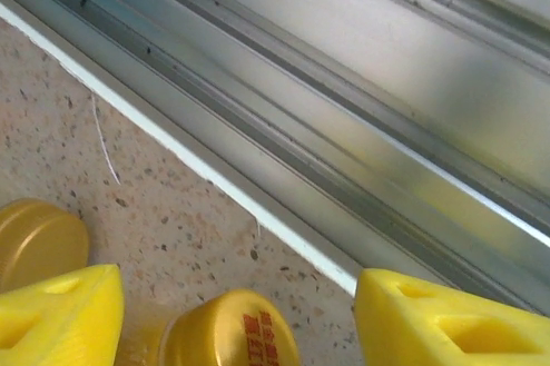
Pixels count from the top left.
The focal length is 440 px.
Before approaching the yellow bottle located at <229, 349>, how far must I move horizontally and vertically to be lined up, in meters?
0.002 m left and 0.011 m down in the gripper frame.

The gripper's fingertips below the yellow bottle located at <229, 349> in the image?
No.

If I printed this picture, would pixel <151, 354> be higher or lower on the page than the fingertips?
In the picture, pixel <151, 354> appears lower than the fingertips.

